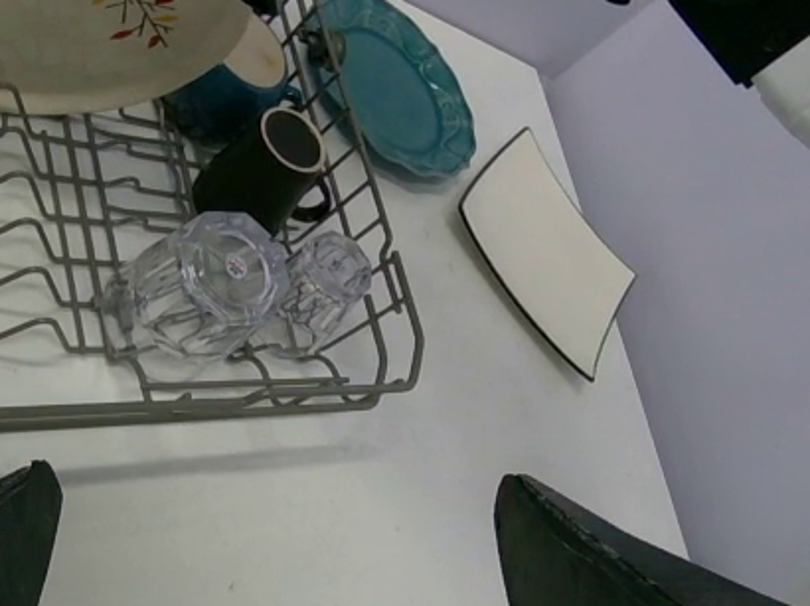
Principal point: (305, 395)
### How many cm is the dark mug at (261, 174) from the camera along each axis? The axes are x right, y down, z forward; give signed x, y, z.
(-2.8, -14.1, 49.1)

